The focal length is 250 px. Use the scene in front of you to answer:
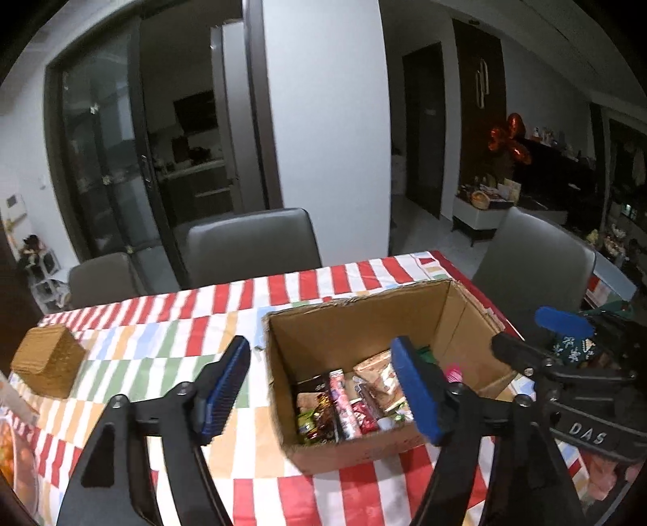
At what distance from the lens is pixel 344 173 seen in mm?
1210

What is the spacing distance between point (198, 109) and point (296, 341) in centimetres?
345.7

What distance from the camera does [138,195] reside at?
3.794 ft

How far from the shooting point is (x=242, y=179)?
1341 millimetres

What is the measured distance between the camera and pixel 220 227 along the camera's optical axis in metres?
0.650

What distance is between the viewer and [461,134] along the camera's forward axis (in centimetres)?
179.1

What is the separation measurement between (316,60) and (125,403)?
1.329 m

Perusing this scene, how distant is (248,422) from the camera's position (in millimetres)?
292

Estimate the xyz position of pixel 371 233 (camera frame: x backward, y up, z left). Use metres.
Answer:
(-1.432, 0.245, -0.297)

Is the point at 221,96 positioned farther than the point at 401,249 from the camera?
No

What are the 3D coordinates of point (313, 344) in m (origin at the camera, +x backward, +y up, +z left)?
(-0.290, -0.083, 0.008)

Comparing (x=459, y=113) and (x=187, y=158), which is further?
(x=187, y=158)

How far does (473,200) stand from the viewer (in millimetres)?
1856

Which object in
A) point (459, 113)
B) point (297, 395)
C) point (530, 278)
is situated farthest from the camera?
point (459, 113)

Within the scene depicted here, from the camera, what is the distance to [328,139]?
1100 mm

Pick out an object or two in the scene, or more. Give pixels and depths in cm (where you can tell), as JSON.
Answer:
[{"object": "woven straw box", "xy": [49, 364]}, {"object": "open cardboard box", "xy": [356, 310], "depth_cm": 27.2}]

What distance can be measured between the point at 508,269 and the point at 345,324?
0.667 m

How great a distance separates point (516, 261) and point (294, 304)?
67.5 centimetres
